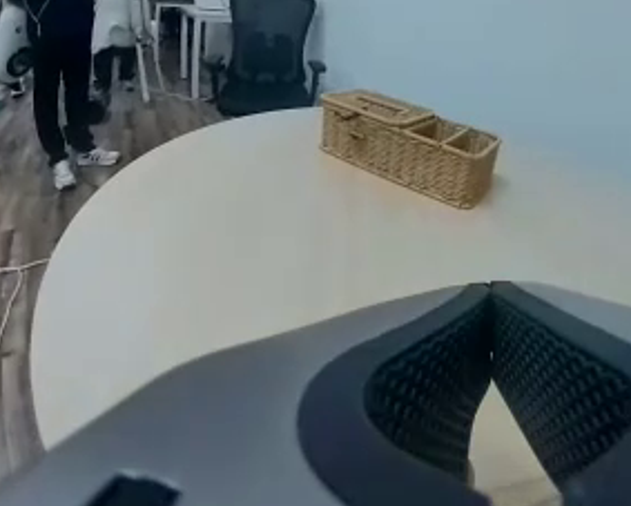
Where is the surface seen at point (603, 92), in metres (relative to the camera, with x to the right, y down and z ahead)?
(0.850, -0.449, 0.682)

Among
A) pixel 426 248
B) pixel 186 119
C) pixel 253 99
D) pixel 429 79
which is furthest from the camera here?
pixel 186 119

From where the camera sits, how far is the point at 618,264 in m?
0.336

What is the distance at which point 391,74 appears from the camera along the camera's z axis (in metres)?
1.484

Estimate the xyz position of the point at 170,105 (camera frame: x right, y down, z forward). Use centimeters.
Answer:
(-133.6, -115.0, 294.8)

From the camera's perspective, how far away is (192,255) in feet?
1.292

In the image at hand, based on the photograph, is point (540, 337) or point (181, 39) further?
point (181, 39)

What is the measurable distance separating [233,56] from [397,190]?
1.850 meters

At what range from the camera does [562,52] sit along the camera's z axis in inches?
28.98

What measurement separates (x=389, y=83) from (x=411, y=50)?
0.759 feet

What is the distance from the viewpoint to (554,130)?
0.885 m

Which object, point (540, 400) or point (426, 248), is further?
point (426, 248)

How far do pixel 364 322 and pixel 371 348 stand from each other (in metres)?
0.013

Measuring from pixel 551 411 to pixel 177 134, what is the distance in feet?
9.146

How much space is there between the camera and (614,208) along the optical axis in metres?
0.432

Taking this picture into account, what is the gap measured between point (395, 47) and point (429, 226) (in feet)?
4.419

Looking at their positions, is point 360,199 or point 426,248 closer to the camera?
point 426,248

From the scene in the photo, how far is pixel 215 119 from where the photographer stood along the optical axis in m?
2.781

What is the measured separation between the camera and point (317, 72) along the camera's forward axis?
1.769m

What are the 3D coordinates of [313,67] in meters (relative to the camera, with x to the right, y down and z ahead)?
(-0.078, -0.995, 1.765)

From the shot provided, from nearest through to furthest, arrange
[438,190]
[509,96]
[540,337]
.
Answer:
1. [540,337]
2. [438,190]
3. [509,96]

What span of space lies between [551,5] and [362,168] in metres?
0.922

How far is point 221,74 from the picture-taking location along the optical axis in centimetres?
185.3
